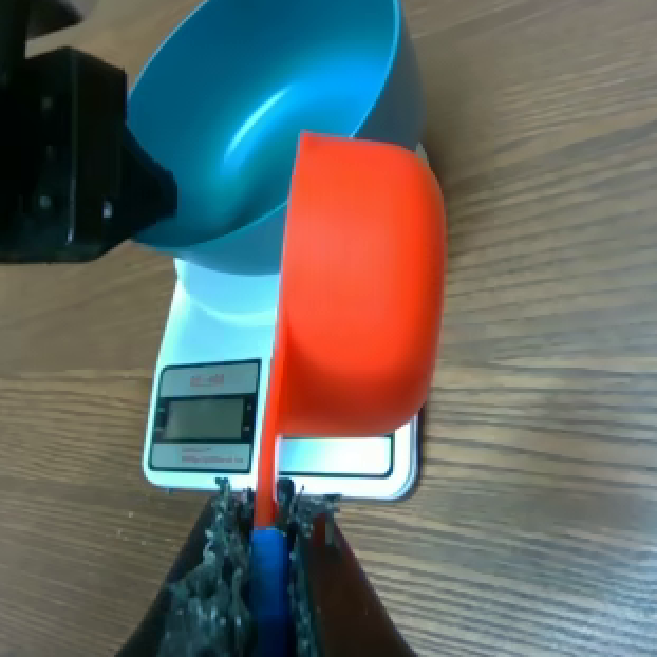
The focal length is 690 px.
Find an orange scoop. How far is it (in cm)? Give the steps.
Position in the image: (355, 286)
Edges: (277, 328), (436, 347)
Size in pixels = √((436 - 277)² + (347 - 328)²) = 160 px
Real size ≈ 2.8 cm
Depth = focal length · real size / size in pixels = 690 · 2.8 / 160 = 12.1 cm
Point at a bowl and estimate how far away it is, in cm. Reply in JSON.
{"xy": [273, 98], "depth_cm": 37.8}
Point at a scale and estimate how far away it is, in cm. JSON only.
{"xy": [345, 459], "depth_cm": 29.8}
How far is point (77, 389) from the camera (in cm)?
44.7
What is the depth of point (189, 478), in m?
0.34
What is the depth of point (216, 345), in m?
0.36
